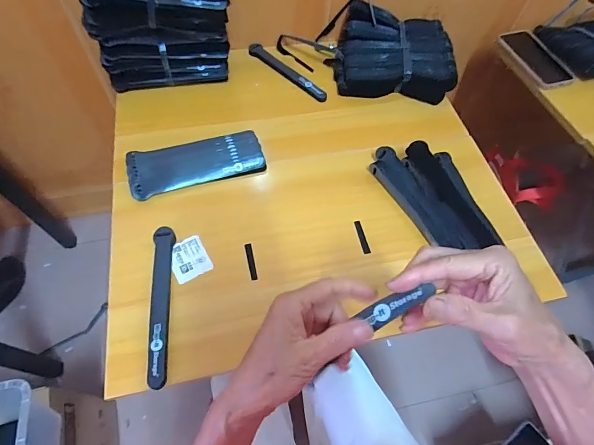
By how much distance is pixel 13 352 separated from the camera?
775 millimetres

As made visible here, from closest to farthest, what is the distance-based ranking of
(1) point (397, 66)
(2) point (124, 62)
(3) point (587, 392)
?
(3) point (587, 392)
(2) point (124, 62)
(1) point (397, 66)

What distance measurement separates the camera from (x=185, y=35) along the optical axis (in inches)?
23.10

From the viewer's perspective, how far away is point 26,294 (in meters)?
0.968

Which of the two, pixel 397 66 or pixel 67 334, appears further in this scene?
pixel 67 334

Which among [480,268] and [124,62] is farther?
[124,62]

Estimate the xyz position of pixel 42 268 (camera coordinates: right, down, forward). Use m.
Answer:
(-0.712, 0.129, 1.003)

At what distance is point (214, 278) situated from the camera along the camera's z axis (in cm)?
47.5

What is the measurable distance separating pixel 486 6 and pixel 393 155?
50.9 centimetres

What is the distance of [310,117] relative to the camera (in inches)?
26.45

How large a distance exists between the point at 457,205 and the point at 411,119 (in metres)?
0.235

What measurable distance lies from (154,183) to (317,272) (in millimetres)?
276

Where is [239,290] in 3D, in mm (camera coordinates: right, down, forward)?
(-76, 89, 471)

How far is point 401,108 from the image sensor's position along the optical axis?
67.2 cm

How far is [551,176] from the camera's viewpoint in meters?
0.914

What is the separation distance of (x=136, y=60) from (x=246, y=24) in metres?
0.236

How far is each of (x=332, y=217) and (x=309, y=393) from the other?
257mm

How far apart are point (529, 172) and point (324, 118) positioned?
2.081 feet

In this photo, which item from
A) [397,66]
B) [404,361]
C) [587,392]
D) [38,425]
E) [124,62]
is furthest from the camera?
[404,361]

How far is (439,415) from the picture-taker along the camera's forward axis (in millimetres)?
850

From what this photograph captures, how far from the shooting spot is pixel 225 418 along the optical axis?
24.5 cm

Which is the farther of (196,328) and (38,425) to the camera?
(38,425)

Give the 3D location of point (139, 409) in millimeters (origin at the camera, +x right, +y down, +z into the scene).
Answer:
(-365, 434, 832)
